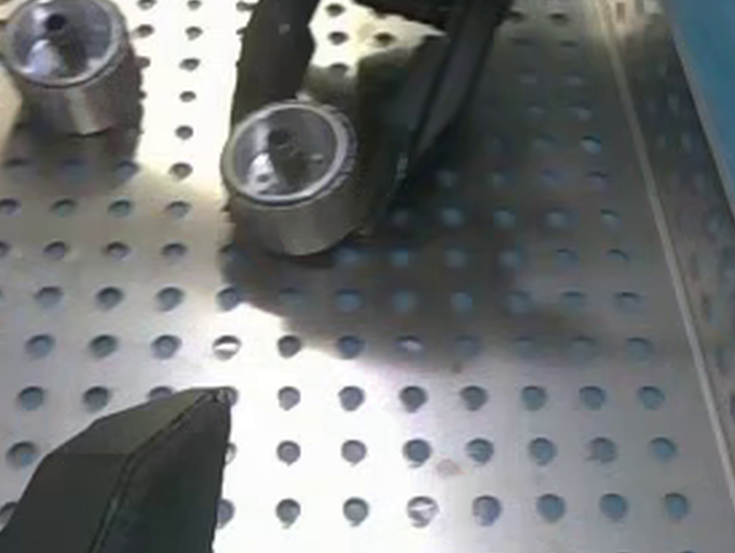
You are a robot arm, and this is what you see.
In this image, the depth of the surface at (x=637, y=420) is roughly 24 centimeters.
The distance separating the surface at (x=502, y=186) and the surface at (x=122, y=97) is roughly 11 centimeters.
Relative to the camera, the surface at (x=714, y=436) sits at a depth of 24 centimeters.
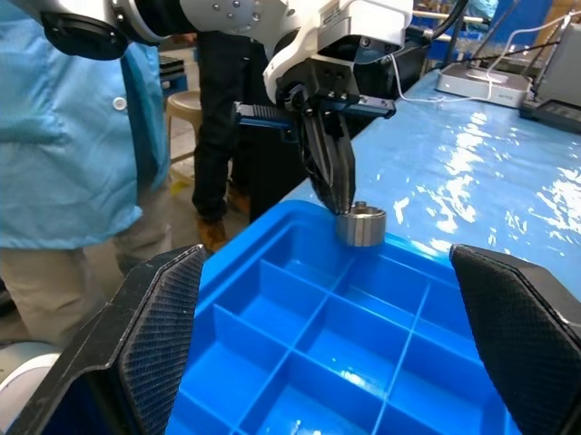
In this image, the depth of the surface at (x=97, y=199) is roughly 54 centimeters.
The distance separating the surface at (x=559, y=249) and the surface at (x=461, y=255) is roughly 36 centimeters.
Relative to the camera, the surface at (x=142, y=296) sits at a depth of 7 centimeters.
